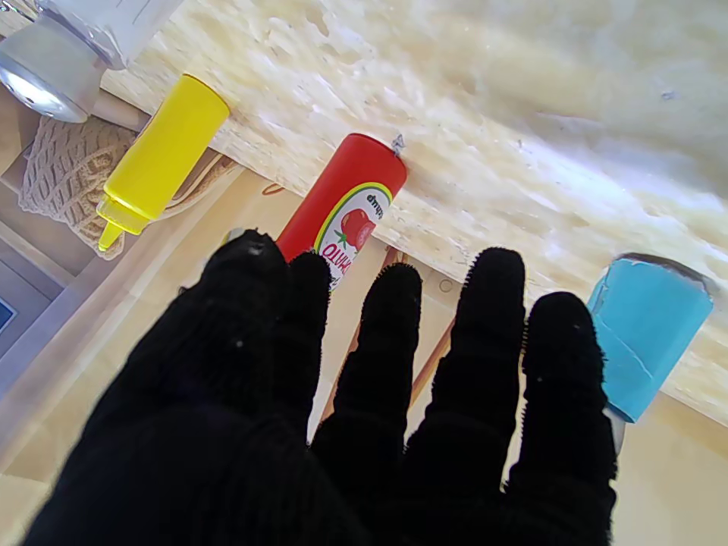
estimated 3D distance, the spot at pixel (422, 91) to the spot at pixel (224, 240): 37.5 cm
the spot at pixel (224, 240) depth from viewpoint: 49.4 cm
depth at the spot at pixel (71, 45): 15.4 cm
